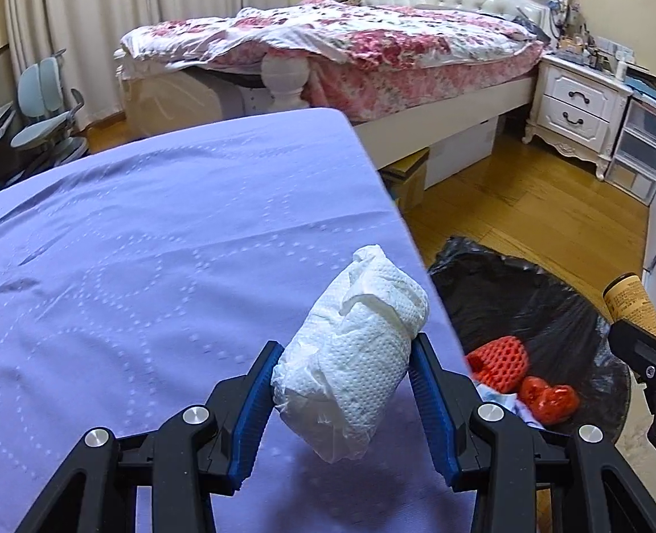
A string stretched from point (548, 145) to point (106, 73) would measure 317 cm.
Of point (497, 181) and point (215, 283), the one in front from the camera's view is point (215, 283).
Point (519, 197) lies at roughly 131 cm from the camera.
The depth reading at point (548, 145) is 170 cm.
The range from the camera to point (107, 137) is 208 cm.
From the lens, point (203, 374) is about 16 cm away.
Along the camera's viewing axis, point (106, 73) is 200 cm out.
